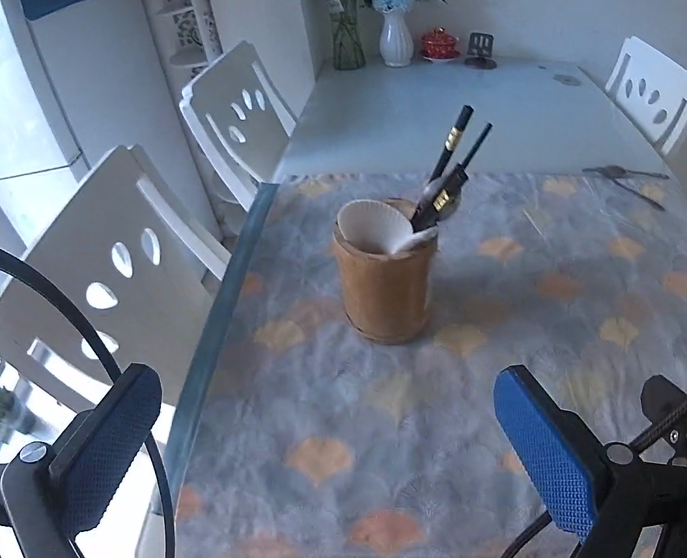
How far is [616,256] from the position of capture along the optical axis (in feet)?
1.48

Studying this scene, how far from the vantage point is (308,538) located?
0.29m

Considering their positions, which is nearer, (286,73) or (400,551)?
(400,551)

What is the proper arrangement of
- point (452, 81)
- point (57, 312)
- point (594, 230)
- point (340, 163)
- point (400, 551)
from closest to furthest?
point (400, 551) < point (57, 312) < point (594, 230) < point (340, 163) < point (452, 81)

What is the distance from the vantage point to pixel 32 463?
0.06 metres

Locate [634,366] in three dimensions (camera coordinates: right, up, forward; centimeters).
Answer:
(31.9, -10.2, 34.6)

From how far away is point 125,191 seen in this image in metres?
0.48

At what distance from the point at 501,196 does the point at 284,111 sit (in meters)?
0.62

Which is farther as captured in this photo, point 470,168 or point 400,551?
point 470,168

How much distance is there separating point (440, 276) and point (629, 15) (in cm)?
118.1

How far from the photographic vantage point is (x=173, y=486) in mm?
318

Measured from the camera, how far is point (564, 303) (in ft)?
1.37

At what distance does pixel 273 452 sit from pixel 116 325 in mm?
271

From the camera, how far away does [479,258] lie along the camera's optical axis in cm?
47.8

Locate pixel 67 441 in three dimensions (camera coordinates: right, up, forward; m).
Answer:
(-0.060, -0.037, 0.068)

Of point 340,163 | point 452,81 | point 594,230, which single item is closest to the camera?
point 594,230

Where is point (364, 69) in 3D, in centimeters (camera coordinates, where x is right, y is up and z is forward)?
(6.5, 57.4, 99.5)

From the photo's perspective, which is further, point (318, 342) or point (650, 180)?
point (650, 180)

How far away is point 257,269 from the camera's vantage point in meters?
0.50

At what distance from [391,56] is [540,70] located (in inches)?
17.43

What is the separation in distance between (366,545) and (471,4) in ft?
4.00

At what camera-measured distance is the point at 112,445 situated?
7.6 cm

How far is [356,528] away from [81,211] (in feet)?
1.51
